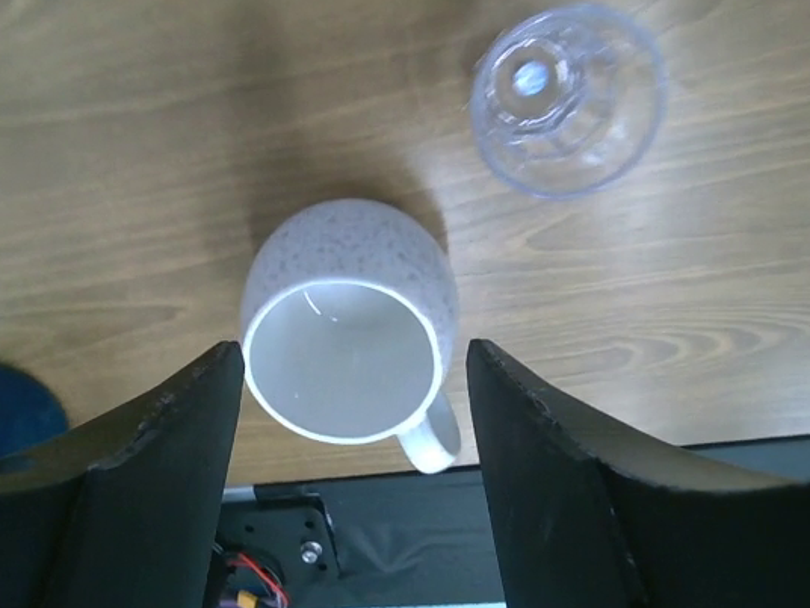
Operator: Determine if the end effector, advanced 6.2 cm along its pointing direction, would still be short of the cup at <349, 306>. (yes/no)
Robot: yes
